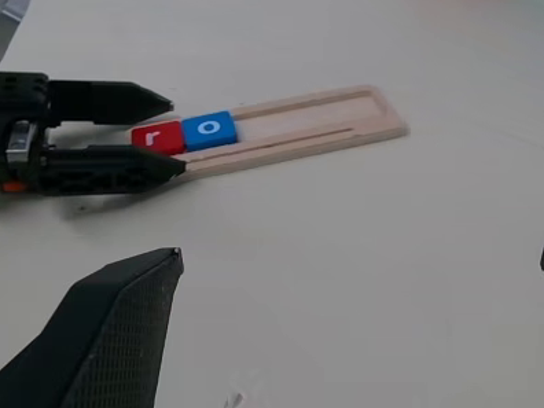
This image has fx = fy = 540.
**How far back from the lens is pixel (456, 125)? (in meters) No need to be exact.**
~0.33 m

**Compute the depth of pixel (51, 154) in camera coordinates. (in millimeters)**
~286 mm

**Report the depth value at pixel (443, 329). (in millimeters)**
~220 mm

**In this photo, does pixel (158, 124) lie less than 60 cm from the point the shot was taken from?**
yes

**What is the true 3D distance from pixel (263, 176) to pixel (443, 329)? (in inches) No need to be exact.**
~5 in

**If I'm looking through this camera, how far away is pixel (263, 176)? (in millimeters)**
~312 mm

